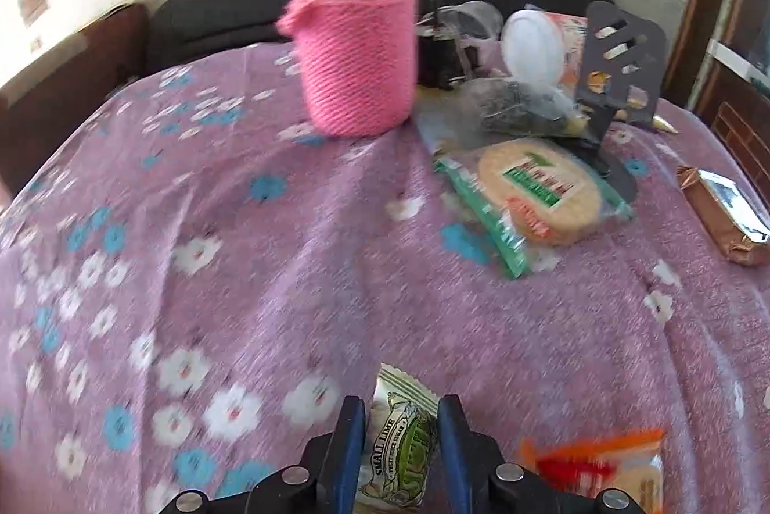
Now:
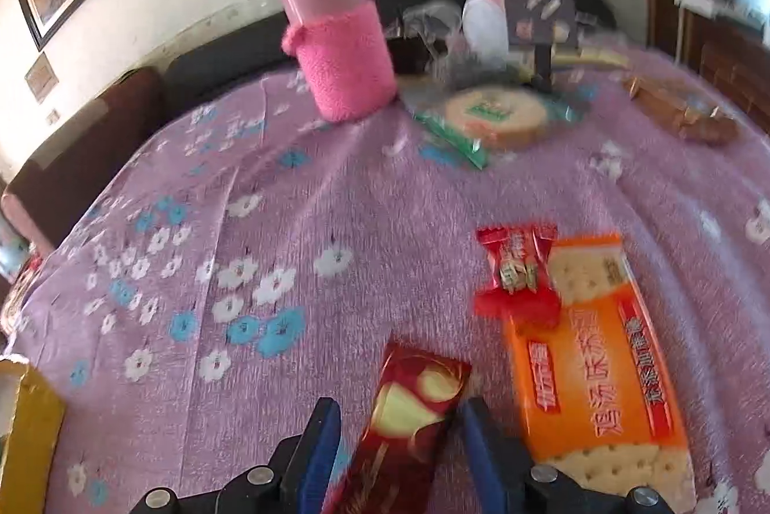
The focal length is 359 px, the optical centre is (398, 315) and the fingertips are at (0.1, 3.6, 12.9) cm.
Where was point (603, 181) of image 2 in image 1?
[654, 330]
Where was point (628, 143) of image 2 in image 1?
[677, 263]
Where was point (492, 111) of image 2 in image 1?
[538, 184]
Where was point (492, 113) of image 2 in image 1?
[538, 187]
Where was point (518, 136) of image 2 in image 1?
[565, 233]
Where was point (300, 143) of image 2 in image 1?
[279, 164]
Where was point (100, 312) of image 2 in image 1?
[25, 354]
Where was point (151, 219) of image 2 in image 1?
[84, 237]
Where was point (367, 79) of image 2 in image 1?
[381, 92]
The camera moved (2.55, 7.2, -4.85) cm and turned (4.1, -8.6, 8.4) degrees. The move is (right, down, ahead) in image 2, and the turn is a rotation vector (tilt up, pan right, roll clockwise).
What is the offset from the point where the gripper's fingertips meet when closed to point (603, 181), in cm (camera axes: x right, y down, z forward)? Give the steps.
Match in image 1: (654, 330)
Lens distortion: too large to triangulate
Depth ≈ 16.9 cm
Right of the camera ≈ 11.6 cm
Down from the camera ≈ -7.6 cm
From the fingertips = (right, down, depth) − fingertips = (11.6, -7.6, 16.9) − (0.1, 3.6, 12.9) = (11.5, -11.2, 4.0) cm
Would closing now pinch that exact spot? no
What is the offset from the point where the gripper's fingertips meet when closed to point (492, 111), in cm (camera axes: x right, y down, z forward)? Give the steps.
Match in image 1: (538, 184)
Lens distortion: large, but it has little effect on this depth
With the camera's turn undone = (538, 184) rotated by (-4.1, 8.6, -8.4) degrees = (579, 181)
Disparity in x = 579 − 492 = 87 px
Pixels from centre = 579 − 398 = 181 px
Depth = (focal length × move right − pixels from centre × move ahead) ÷ disparity = (359 × 2.55 − 181 × (-4.85)) ÷ 87 = (915.45 − (-877.85)) ÷ 87 = 1793.3 ÷ 87 = 20.6 cm
Right of the camera ≈ 6.3 cm
Down from the camera ≈ -13.6 cm
From the fingertips = (right, down, depth) − fingertips = (6.3, -13.6, 20.6) − (0.1, 3.6, 12.9) = (6.2, -17.2, 7.7) cm
Would closing now pinch that exact spot? no
